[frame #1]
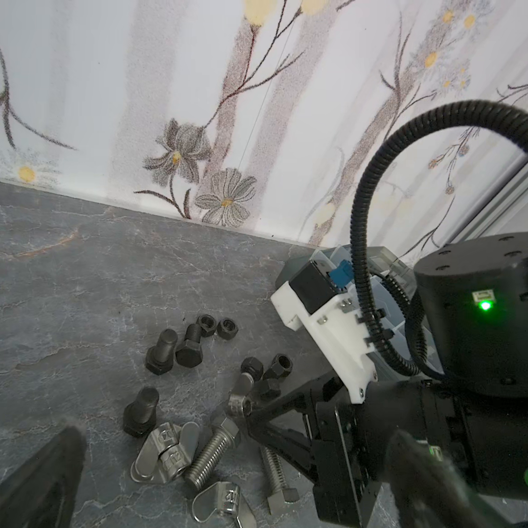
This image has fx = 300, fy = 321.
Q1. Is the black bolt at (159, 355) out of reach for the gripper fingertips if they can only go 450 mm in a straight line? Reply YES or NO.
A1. NO

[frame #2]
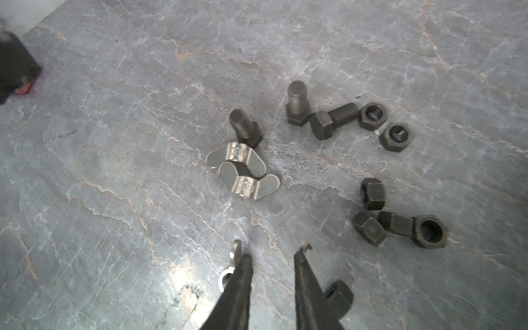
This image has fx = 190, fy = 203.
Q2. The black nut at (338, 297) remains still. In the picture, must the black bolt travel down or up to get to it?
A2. Down

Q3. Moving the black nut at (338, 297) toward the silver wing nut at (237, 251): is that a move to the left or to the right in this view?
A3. Left

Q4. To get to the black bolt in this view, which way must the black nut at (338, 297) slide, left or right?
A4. Left

